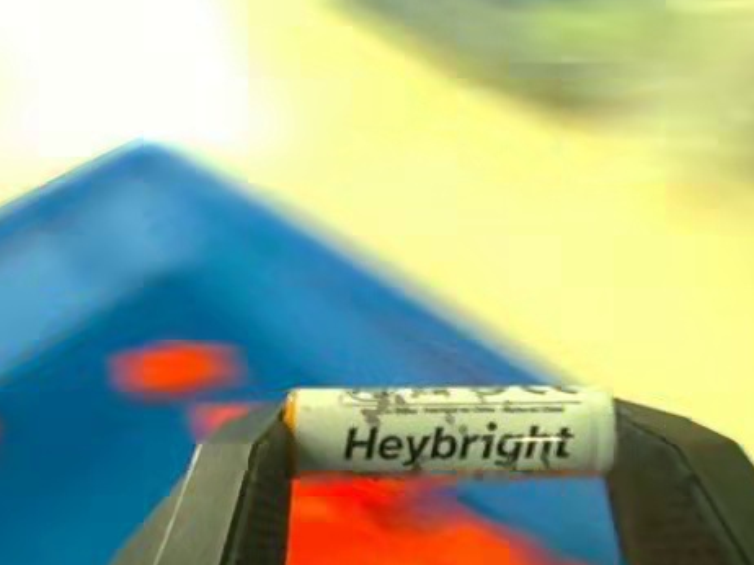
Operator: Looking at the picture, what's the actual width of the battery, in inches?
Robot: 0.5
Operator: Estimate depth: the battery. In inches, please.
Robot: 3.5
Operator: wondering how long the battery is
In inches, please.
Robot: 1.7
